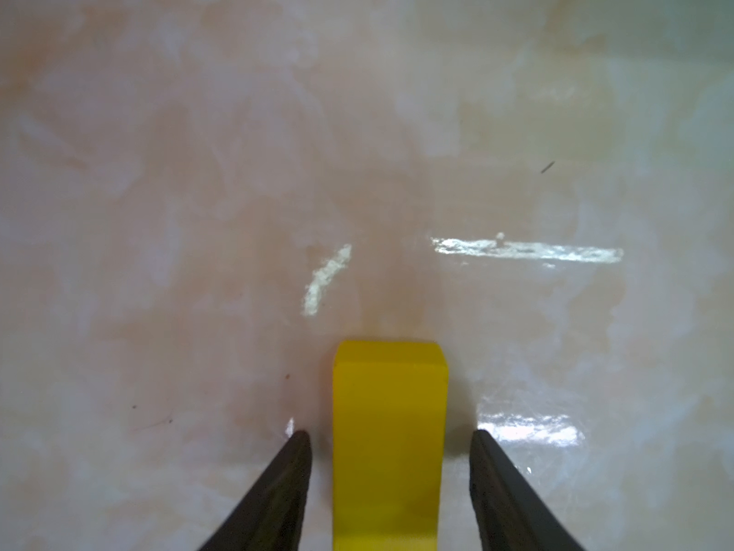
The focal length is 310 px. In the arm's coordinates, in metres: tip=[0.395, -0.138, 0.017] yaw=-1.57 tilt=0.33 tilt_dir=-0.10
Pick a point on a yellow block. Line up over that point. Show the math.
Yellow block: pixel (391, 377)
Spot straight below the gripper: (393, 444)
Error right in the image: about -0.001 m
Error up in the image: about 0.027 m
Image right, in the arm's axes = (cos(yaw), sin(yaw)) = (cos(-1.57), sin(-1.57)) = (0.001, -1.000)
Image up, in the arm's axes = (-sin(yaw), cos(yaw)) = (1.000, 0.001)
Move = error right * image right + error up * image up = -0.001 * (0.001, -1.000) + 0.027 * (1.000, 0.001) = (0.027, 0.001) m
New position = tip + move = (0.395, -0.138) + (0.027, 0.001) = (0.422, -0.137) m
Distance to move = sqrt(0.027^2 + 0.001^2) = 0.027 m
Lined up before the move (within 0.02 m)? 0.027 >= 0.02, so no
